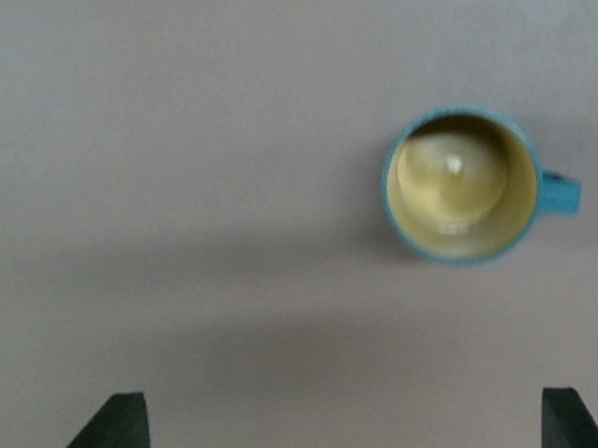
1. If the image were rotated by 180 degrees, would the cup at pixel (467, 189) lie to the right or left of the handle at pixel (560, 194)? Answer in JSON.
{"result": "right"}
2. With pixel x increasing to the right, is the image centre's x minus the cup at pixel (467, 189)'s x-coordinate positive or negative? Answer in JSON.
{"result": "negative"}
3. To get the handle at pixel (560, 194) more centred, should the arm rotate the camera a bit left? Answer in JSON.
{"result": "no"}
